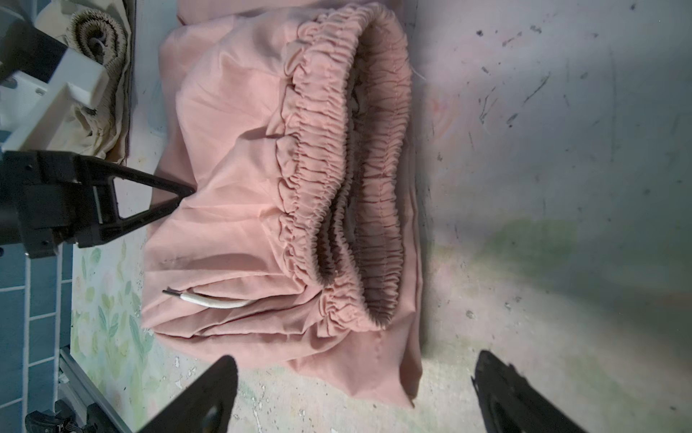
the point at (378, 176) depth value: 14 cm
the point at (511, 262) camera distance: 13 cm
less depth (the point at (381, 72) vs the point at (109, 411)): The point at (381, 72)
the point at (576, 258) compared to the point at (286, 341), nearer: The point at (576, 258)
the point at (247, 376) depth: 23 cm
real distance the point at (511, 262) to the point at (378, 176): 8 cm
